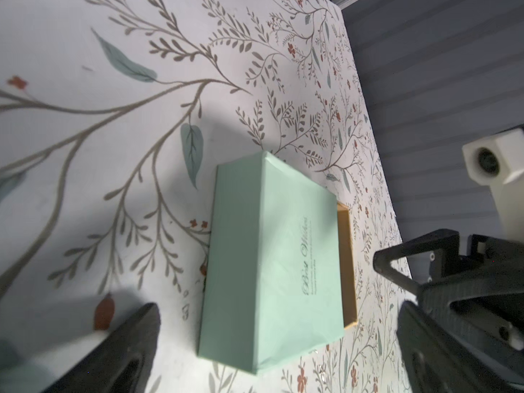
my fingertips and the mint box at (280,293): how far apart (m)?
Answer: Roughly 0.013 metres
